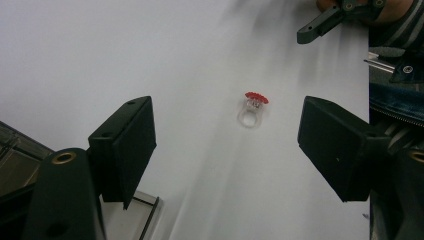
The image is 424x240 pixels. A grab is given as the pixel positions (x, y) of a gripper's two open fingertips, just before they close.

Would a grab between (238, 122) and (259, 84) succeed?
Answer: Yes

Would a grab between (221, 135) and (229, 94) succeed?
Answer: No

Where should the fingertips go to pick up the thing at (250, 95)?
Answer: [[227, 98], [280, 110]]

